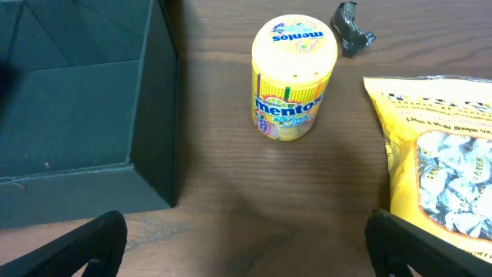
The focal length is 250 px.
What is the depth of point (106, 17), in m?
0.233
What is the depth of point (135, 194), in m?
0.159
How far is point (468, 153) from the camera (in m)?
0.179
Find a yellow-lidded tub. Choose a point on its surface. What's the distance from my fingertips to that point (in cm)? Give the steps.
Where the fingertips would meet: pixel (243, 229), depth ≈ 9.5 cm
Yellow-lidded tub: pixel (294, 52), depth ≈ 15.0 cm
Ahead = object depth − fingertip depth = 15.0 − 9.5 = 5.5 cm
Right of the fingertips ≈ 3.1 cm
Down from the fingertips ≈ -8.6 cm
Straight-line distance = √(ahead² + right² + down²) = √(5.5² + 3.1² + (-8.6)²) = 10.7 cm
